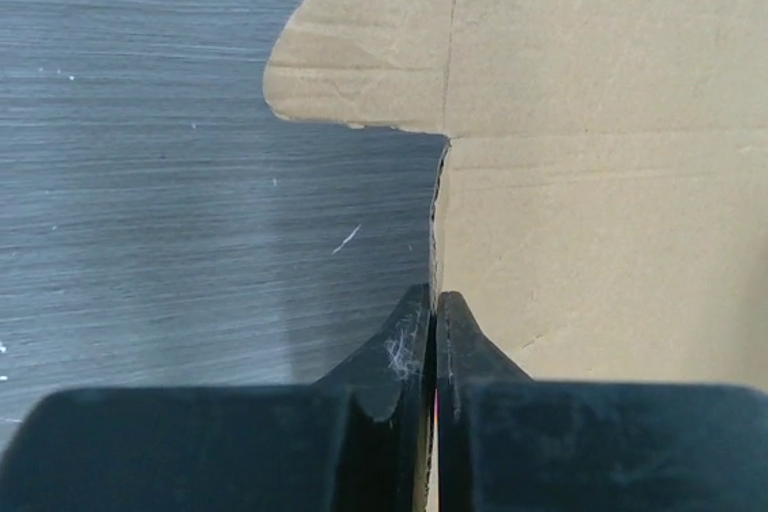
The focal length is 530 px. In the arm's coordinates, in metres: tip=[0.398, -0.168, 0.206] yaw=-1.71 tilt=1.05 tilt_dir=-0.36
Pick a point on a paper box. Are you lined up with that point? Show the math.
Paper box: at (653, 116)
Where the gripper would land if lowered vertically: (318, 298)
Error right in the picture ≈ 0.097 m
Error up in the picture ≈ 0.070 m
Picture right, in the arm's axes = (cos(yaw), sin(yaw)) = (cos(-1.71), sin(-1.71)) = (-0.139, -0.990)
Picture up, in the arm's axes = (-sin(yaw), cos(yaw)) = (0.990, -0.139)
Move = error right × picture right + error up × picture up = 0.097 × (-0.139, -0.990) + 0.070 × (0.990, -0.139) = (0.056, -0.106) m
New position = tip + move = (0.398, -0.168) + (0.056, -0.106) = (0.454, -0.274) m
Length of the move = √(0.056² + (-0.106)²) = 0.120 m
Lined up (within 0.02 m)? 0.120 ≥ 0.02, so no
